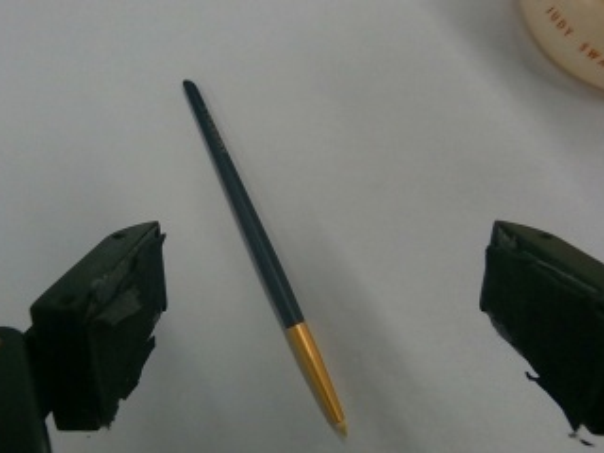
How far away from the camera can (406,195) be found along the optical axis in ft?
0.557

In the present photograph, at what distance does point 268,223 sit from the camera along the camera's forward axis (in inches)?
6.42

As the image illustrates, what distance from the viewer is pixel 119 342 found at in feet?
0.240

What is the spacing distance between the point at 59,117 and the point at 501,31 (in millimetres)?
202

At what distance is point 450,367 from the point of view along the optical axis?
0.506ft

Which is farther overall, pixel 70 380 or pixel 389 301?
pixel 389 301

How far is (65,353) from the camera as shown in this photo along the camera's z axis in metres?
0.063

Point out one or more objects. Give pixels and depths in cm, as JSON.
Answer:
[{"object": "pen", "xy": [263, 255], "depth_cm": 15.8}]

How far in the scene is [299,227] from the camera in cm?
16.3

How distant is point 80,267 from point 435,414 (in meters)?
0.132

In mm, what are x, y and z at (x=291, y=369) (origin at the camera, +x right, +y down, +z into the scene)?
(-4, 52, 150)

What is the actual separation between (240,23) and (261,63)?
0.075 feet

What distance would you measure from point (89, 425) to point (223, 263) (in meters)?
0.093

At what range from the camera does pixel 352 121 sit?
17.7cm

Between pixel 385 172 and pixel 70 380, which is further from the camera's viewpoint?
pixel 385 172

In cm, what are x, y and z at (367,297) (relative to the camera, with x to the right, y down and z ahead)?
(2.5, 2.7, 15.8)

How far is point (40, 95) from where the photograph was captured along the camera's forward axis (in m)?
0.170

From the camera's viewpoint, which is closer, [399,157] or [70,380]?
[70,380]
